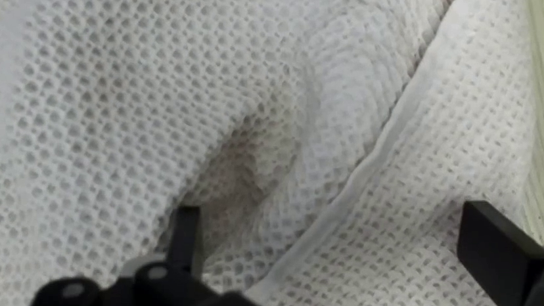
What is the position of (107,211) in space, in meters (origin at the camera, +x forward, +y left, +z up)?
(0.155, 0.054, -0.019)

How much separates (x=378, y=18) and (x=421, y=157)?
5.1 cm

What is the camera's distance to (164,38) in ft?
0.559

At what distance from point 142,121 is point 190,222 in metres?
0.045

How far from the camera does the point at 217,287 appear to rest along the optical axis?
160mm

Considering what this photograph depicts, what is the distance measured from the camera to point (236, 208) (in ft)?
0.569

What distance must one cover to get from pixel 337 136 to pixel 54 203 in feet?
0.316

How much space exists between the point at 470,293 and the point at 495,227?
1.45 inches

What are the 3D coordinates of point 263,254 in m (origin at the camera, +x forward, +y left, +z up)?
(0.161, 0.003, -0.034)

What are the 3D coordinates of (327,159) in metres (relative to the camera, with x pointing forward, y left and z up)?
(0.160, -0.018, -0.002)

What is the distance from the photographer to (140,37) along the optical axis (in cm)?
16.8

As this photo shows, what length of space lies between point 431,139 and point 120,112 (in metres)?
0.105

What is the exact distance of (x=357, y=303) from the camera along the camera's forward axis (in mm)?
164

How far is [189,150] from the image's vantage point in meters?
0.164

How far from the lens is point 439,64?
6.54 inches

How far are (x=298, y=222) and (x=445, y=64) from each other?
7.2cm

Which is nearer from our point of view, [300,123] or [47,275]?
[47,275]

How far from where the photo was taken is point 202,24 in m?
0.173

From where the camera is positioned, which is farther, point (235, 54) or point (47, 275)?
point (235, 54)

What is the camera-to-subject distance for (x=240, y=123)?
17.2cm
